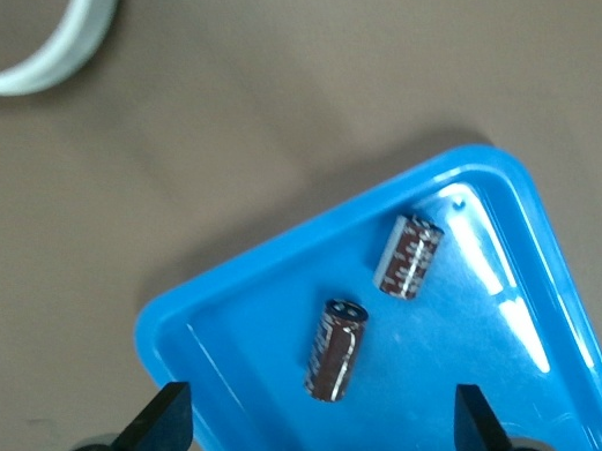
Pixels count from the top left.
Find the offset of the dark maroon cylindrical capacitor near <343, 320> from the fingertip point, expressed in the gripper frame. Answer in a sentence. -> To bring the fingertips to the dark maroon cylindrical capacitor near <343, 320>, the gripper must move 0.5 centimetres to the right, 0.4 centimetres up and 10.7 centimetres forward.
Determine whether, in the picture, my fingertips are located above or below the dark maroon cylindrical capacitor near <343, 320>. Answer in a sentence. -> In the picture, the fingertips are below the dark maroon cylindrical capacitor near <343, 320>.
